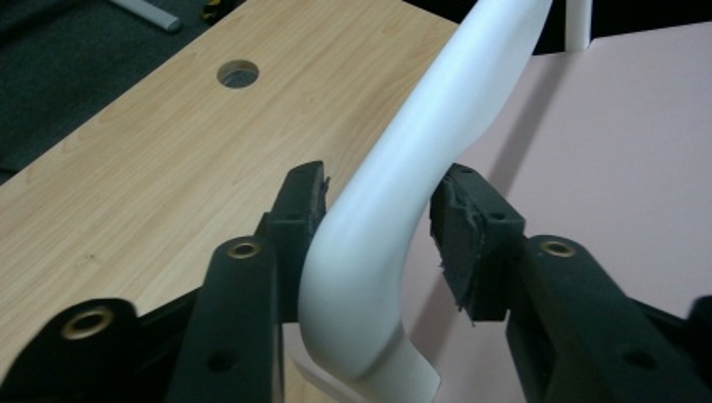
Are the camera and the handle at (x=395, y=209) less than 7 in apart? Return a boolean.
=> True
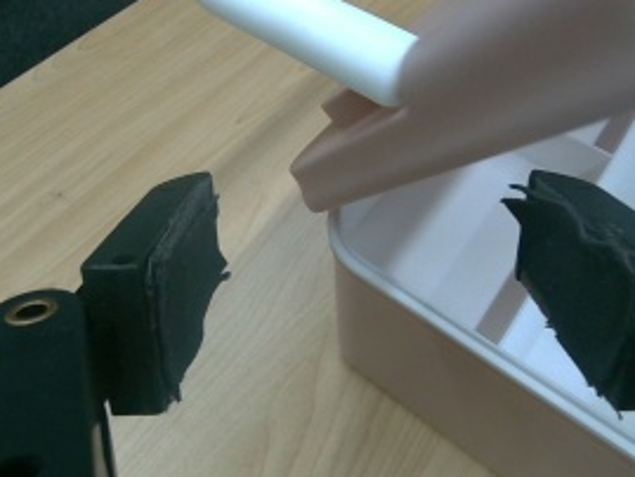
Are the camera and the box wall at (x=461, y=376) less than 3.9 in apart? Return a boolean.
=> False
